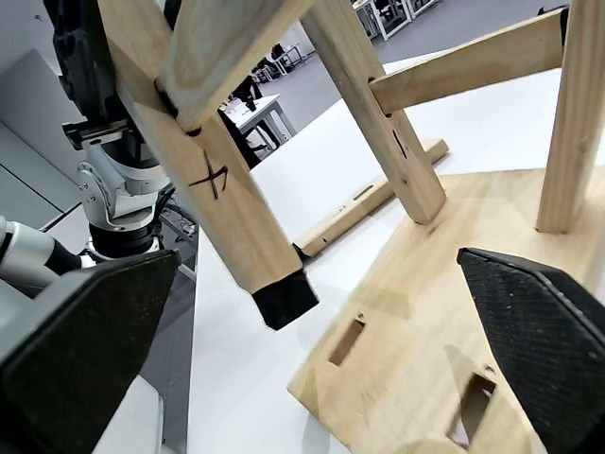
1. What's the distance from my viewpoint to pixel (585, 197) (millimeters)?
181 mm
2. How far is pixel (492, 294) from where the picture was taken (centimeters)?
8.0 cm
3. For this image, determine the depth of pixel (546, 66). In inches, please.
5.3 in
